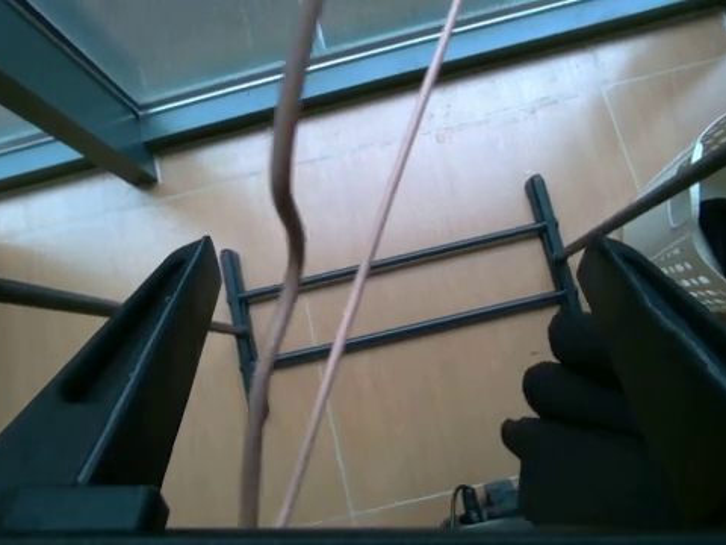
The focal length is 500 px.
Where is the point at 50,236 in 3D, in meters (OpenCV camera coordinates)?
(-0.772, -0.088, 1.213)

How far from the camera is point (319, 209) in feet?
3.81

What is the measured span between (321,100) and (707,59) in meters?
0.93

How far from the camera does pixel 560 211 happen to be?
3.664ft

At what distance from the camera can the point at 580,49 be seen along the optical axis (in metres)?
1.18

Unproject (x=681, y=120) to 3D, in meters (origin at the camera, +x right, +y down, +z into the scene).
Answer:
(0.748, -0.357, 1.137)

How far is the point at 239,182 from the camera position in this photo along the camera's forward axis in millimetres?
1191

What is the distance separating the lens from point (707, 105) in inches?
44.88

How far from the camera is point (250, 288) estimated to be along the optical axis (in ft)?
3.75

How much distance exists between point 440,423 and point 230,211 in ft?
2.26

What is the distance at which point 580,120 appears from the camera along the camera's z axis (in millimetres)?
1149

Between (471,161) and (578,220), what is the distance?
0.915 feet

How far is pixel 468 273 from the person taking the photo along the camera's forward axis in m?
1.11

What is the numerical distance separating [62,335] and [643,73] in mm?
1522

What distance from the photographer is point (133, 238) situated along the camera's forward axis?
1.19 m

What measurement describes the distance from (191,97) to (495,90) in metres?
0.73

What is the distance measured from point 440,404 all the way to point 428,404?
0.03 metres

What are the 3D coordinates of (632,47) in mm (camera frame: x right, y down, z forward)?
(653, -543, 1171)
